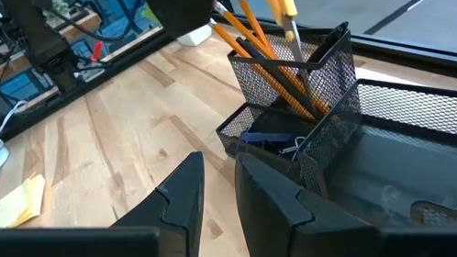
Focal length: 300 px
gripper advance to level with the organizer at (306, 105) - 18 cm
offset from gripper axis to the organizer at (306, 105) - right by 10 cm; down by 4 cm
